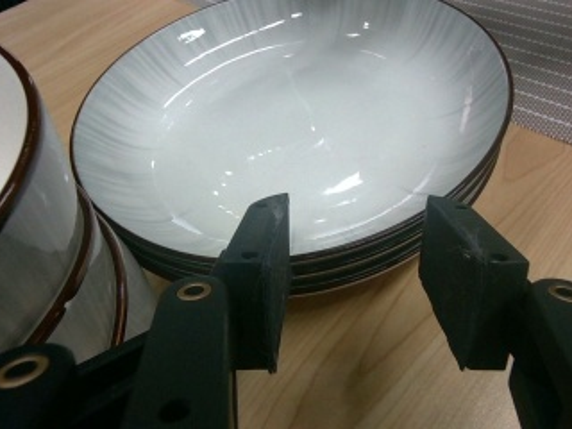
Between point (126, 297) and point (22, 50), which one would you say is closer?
point (126, 297)

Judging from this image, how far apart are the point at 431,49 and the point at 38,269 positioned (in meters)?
0.191

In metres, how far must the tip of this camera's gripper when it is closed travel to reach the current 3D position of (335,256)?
0.008

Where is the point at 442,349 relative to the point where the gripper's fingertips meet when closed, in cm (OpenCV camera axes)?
(3.5, 4.0, 1.9)

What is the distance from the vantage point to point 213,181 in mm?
187

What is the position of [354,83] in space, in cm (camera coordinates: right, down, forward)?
(3.7, -7.1, 20.8)

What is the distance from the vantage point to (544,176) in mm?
165

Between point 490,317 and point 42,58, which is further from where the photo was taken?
point 42,58

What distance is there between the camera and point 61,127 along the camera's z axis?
25.9 cm

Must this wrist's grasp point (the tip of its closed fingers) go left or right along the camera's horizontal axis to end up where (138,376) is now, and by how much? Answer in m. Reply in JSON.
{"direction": "left", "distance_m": 0.039}

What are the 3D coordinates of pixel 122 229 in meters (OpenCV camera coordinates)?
(-0.055, 0.005, 0.137)

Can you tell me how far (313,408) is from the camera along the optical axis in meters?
0.129

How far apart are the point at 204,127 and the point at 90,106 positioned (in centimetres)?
5.3

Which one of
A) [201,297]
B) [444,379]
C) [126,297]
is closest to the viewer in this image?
[201,297]

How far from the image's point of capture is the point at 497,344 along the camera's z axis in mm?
72

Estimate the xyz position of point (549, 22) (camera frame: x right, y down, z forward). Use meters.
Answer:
(0.170, -0.124, 0.234)

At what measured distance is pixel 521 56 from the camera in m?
0.218

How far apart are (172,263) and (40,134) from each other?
2.13 inches

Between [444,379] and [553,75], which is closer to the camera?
[444,379]

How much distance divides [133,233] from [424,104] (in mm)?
142

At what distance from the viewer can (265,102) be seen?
21.7cm

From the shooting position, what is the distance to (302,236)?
0.525 feet

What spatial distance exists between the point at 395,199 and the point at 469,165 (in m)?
0.034

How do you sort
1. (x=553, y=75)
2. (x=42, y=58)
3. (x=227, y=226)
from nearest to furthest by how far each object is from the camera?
(x=227, y=226)
(x=553, y=75)
(x=42, y=58)

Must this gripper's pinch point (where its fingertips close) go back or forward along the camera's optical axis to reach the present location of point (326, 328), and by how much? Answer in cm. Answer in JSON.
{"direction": "forward", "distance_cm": 3.3}

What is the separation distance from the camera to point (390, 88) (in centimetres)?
19.8
